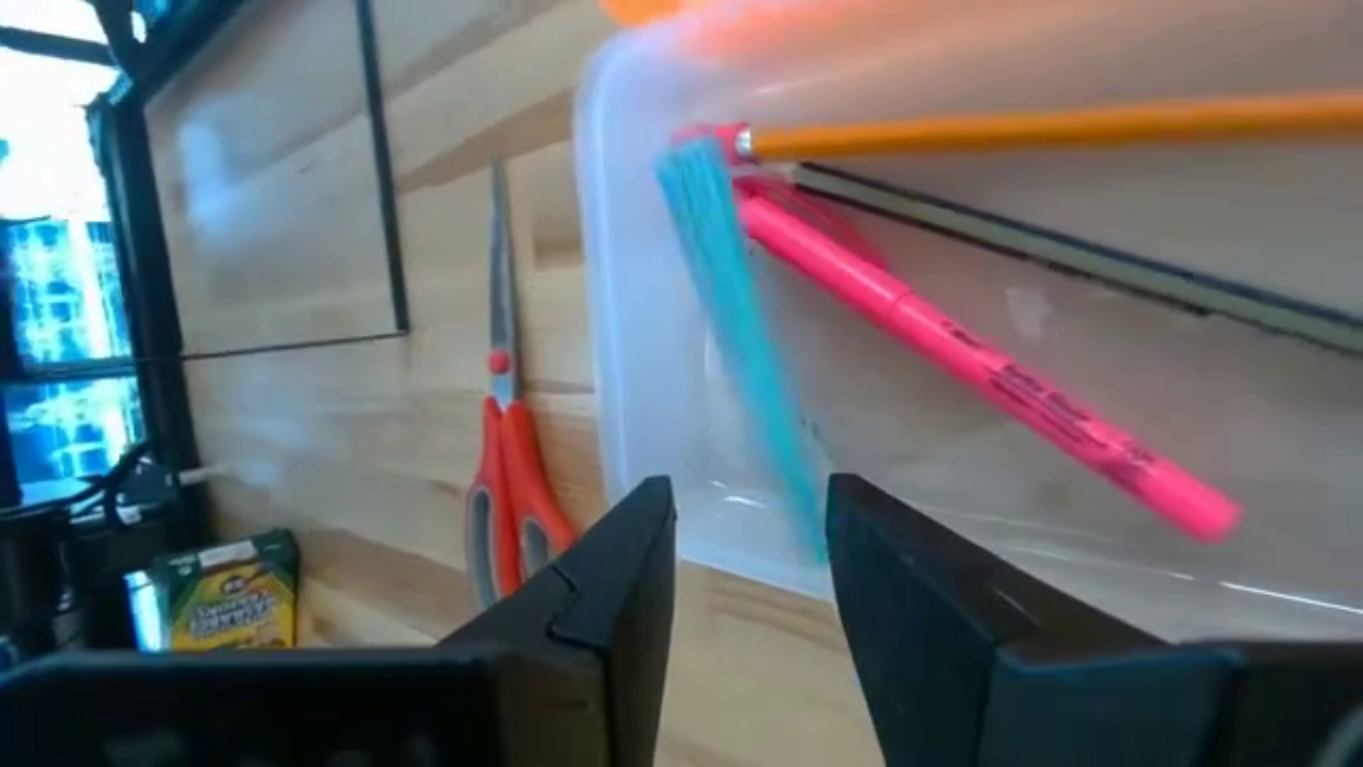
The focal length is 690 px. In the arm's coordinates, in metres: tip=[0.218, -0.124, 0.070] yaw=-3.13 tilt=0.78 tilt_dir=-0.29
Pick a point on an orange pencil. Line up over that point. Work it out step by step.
Orange pencil: pixel (1023, 128)
Where the gripper would land: (965, 429)
Offset right in the picture ≈ 0.010 m
Offset up in the picture ≈ 0.067 m
Picture right, in the arm's axes = (cos(yaw), sin(yaw)) = (cos(-3.13), sin(-3.13)) = (-1.000, -0.012)
Picture up, in the arm's axes = (-sin(yaw), cos(yaw)) = (0.012, -1.000)
Move = offset right · picture right + offset up · picture up = 0.010 · (-1.000, -0.012) + 0.067 · (0.012, -1.000) = (-0.009, -0.067) m
Goal = tip + move = (0.218, -0.124) + (-0.009, -0.067) = (0.209, -0.191) m
Distance to move = √((-0.009)² + (-0.067)²) = 0.068 m
Already lined up (within 0.02 m)? 0.068 ≥ 0.02, so no
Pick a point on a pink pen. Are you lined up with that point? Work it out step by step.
Pink pen: pixel (980, 373)
Where the gripper would land: (965, 429)
Offset right in the picture ≈ 0.009 m
Offset up in the picture ≈ 0.016 m
Picture right, in the arm's axes = (cos(yaw), sin(yaw)) = (cos(-3.13), sin(-3.13)) = (-1.000, -0.012)
Picture up, in the arm's axes = (-sin(yaw), cos(yaw)) = (0.012, -1.000)
Move = offset right · picture right + offset up · picture up = 0.009 · (-1.000, -0.012) + 0.016 · (0.012, -1.000) = (-0.009, -0.016) m
Goal = tip + move = (0.218, -0.124) + (-0.009, -0.016) = (0.209, -0.140) m
Distance to move = √((-0.009)² + (-0.016)²) = 0.018 m
Lined up (within 0.02 m)? 0.018 < 0.02, so yes
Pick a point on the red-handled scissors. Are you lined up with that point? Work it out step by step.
Red-handled scissors: pixel (507, 469)
Where the gripper would land: (965, 429)
Offset right in the picture ≈ -0.179 m
Offset up in the picture ≈ -0.041 m
Picture right, in the arm's axes = (cos(yaw), sin(yaw)) = (cos(-3.13), sin(-3.13)) = (-1.000, -0.012)
Picture up, in the arm's axes = (-sin(yaw), cos(yaw)) = (0.012, -1.000)
Move = offset right · picture right + offset up · picture up = -0.179 · (-1.000, -0.012) + (-0.041) · (0.012, -1.000) = (0.179, 0.043) m
Goal = tip + move = (0.218, -0.124) + (0.179, 0.043) = (0.397, -0.081) m
Distance to move = √(0.179² + 0.043²) = 0.184 m
Lined up (within 0.02 m)? 0.184 ≥ 0.02, so no
